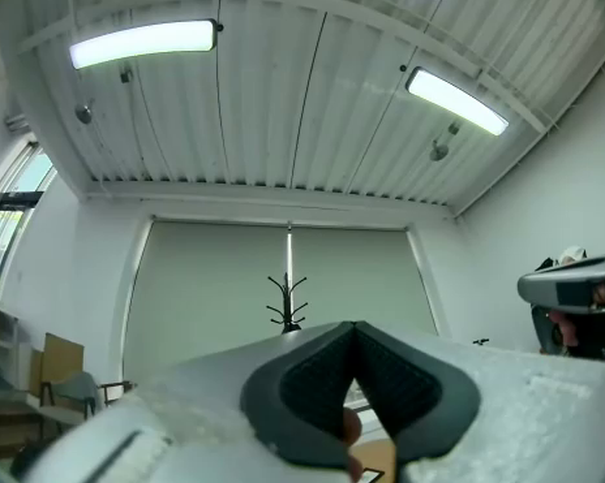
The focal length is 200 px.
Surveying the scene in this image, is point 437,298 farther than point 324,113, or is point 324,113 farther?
point 437,298

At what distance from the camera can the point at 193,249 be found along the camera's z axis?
7.101ft

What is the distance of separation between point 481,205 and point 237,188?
135.31 inches

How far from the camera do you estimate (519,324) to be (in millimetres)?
1512

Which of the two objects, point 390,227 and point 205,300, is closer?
point 205,300

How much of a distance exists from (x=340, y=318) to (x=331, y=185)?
1.518 metres

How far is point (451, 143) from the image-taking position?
5.245ft

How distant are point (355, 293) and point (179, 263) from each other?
194.1cm

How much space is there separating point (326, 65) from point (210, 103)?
98.3 cm

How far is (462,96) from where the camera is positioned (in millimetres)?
872

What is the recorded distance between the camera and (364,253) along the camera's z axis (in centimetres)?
237.5

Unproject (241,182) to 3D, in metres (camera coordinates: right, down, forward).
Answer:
(-0.724, -0.670, 2.262)

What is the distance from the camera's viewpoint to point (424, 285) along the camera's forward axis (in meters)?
2.218

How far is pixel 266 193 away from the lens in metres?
2.278

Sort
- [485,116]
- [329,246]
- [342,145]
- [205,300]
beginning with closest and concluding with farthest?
[485,116] < [342,145] < [205,300] < [329,246]

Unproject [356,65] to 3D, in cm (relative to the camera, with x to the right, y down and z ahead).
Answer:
(33.8, -130.2, 108.7)

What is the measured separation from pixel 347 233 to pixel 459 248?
1750 millimetres

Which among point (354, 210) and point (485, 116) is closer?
point (485, 116)

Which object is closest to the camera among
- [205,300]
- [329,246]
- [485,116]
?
[485,116]

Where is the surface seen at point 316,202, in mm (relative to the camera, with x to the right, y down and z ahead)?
(155, -463, 2306)

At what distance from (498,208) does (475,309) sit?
1.477 meters

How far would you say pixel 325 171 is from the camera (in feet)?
6.829

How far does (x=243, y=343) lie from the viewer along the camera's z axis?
1789 millimetres
